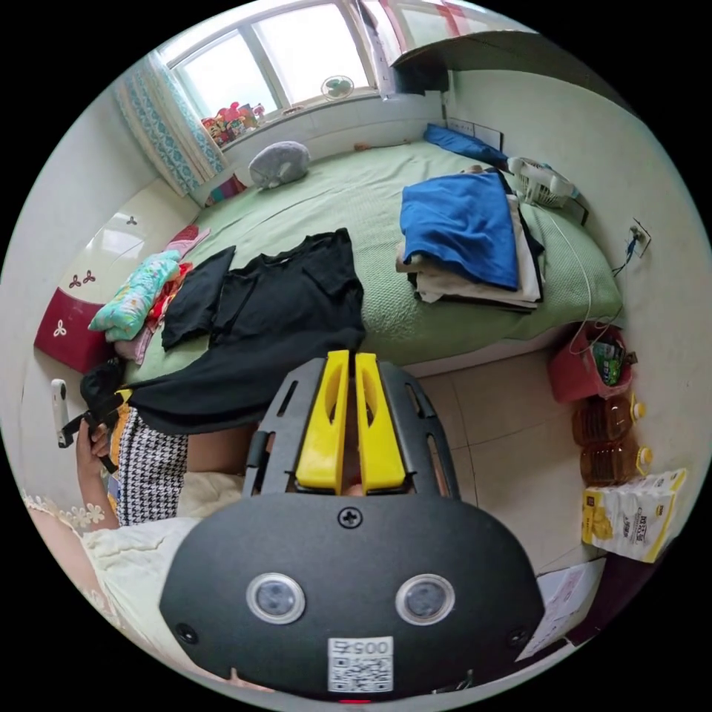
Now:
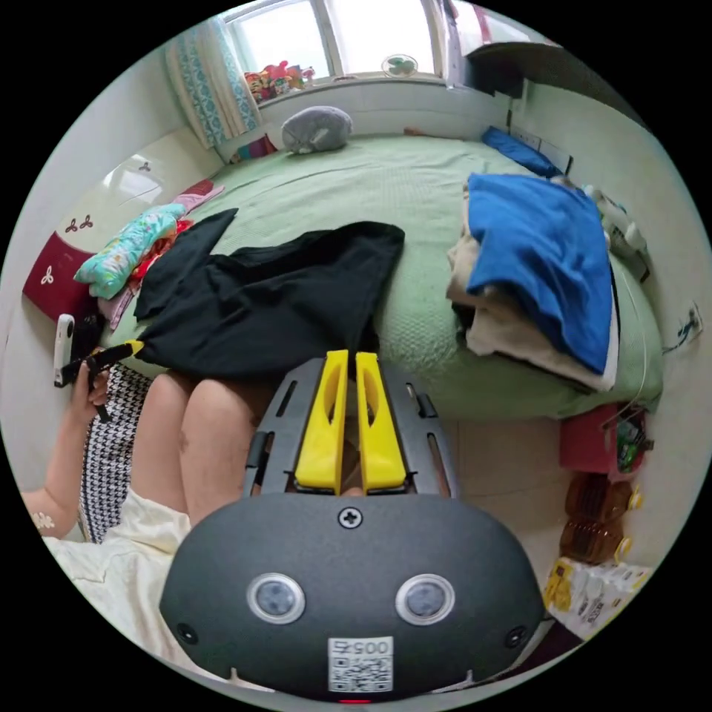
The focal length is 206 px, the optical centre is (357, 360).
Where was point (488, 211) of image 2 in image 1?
[410, 215]
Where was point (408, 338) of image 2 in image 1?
[384, 304]
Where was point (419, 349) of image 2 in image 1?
[393, 309]
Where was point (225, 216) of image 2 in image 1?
[226, 254]
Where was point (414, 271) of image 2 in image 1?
[380, 264]
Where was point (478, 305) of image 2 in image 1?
[417, 271]
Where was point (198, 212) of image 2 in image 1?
[193, 255]
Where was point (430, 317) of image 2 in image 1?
[396, 289]
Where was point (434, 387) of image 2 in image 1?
[409, 331]
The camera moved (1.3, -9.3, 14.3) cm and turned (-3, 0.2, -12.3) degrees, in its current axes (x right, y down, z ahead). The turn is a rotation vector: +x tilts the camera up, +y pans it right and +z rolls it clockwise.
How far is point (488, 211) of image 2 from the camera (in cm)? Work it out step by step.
Match in image 1: (410, 215)
Lens distortion: too large to triangulate
Depth ≈ 15.7 cm
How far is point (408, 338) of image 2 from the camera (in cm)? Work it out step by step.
Match in image 1: (384, 304)
Lens distortion: small
Without the rotation = (384, 304) rotated by (3, -0.2, 12.3) degrees = (396, 299)
Disparity in y = 299 - 338 = -39 px
Pixels from centre = 299 - 360 = -61 px
Depth = (focal length · move down - pixels from centre · move ahead) / disparity = (206 · (-9.3) - (-61) · 14.3) / (-39) = (-1915.8 - (-872.3)) / (-39) = -1043.5 / (-39) = 26.8 cm
